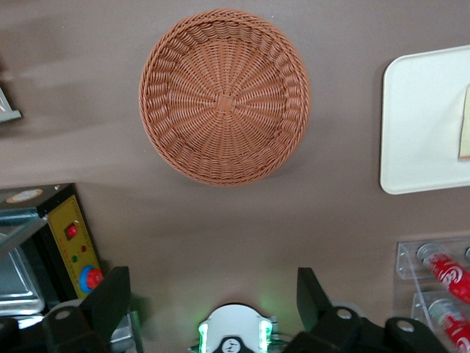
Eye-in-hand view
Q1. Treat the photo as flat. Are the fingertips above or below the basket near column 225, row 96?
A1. below

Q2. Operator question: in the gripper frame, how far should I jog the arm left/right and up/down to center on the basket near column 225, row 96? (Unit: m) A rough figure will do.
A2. 0.01 m to the left and 0.14 m up

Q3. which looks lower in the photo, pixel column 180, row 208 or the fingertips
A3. the fingertips

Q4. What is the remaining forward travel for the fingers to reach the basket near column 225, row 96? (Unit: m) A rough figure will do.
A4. about 0.38 m

